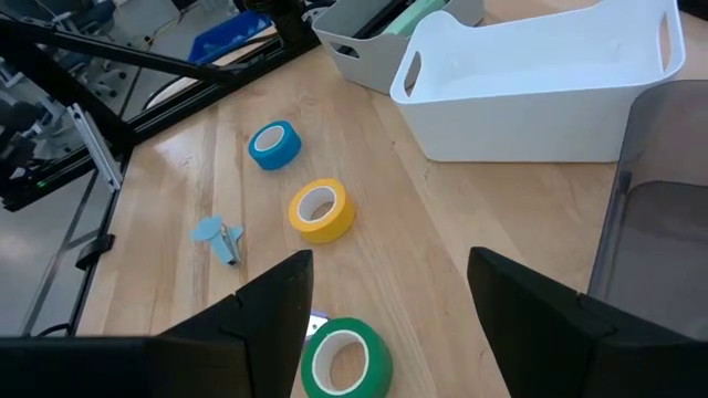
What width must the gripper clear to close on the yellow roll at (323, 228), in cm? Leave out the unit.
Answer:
5.9
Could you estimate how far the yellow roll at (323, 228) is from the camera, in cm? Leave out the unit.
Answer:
32.7
